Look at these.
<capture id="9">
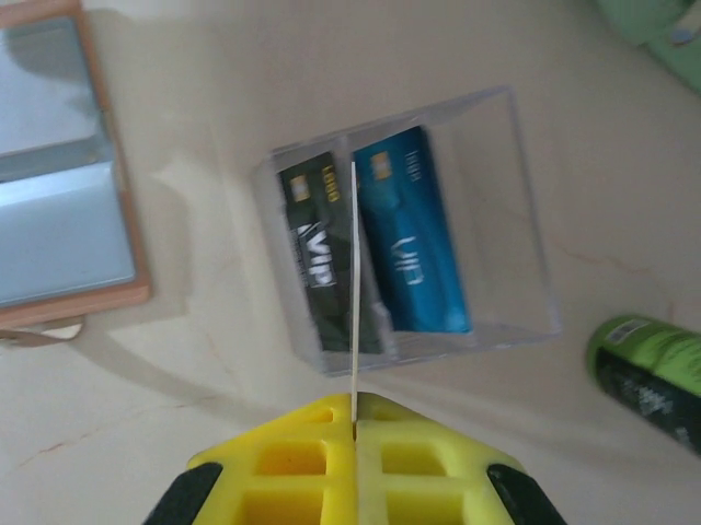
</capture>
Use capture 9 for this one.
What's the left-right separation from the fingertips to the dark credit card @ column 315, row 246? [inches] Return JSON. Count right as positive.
{"right_in": -0.7}
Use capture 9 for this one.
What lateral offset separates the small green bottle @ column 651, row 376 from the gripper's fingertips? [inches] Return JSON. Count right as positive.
{"right_in": 5.2}
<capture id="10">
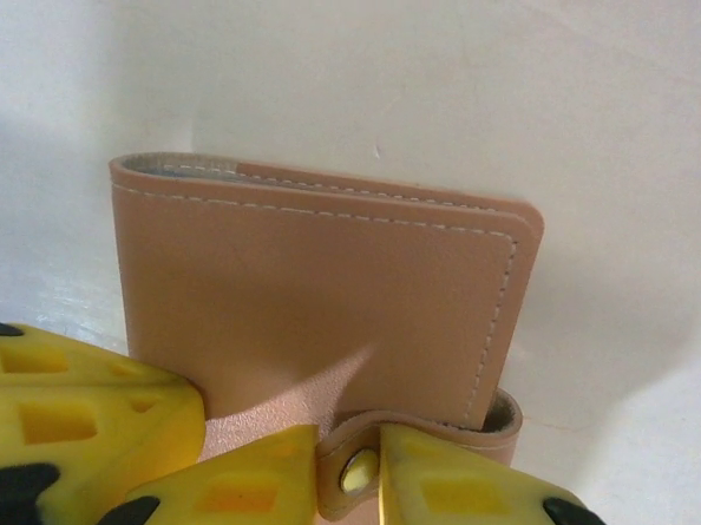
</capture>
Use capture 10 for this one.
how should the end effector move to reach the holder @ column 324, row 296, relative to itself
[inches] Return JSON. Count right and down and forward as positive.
{"right_in": -0.2, "down_in": -1.3, "forward_in": 0.1}
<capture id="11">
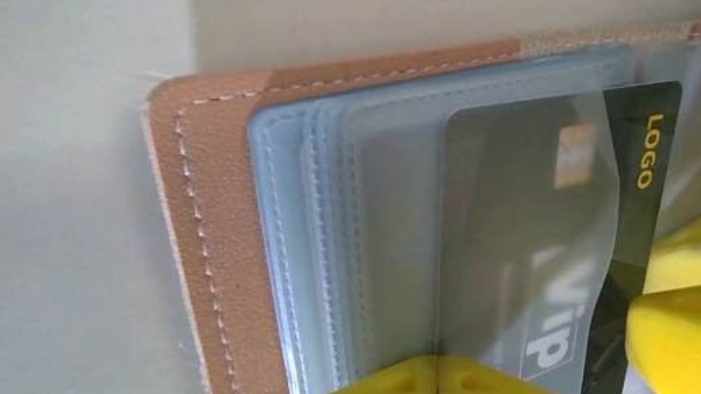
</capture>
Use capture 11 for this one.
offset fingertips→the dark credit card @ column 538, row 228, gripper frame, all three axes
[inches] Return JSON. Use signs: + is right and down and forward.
{"right_in": 0.7, "down_in": -0.9, "forward_in": 0.6}
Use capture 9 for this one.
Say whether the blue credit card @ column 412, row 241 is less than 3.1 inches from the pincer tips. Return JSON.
{"estimate": false}
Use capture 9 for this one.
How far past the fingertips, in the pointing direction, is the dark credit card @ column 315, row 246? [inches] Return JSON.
{"estimate_in": 4.5}
